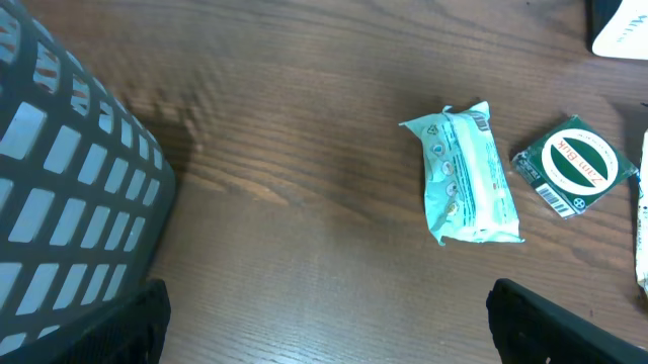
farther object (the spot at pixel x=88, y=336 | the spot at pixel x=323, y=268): the spot at pixel x=323, y=268
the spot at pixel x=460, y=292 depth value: 267 mm
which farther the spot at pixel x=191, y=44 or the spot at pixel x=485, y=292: the spot at pixel x=191, y=44
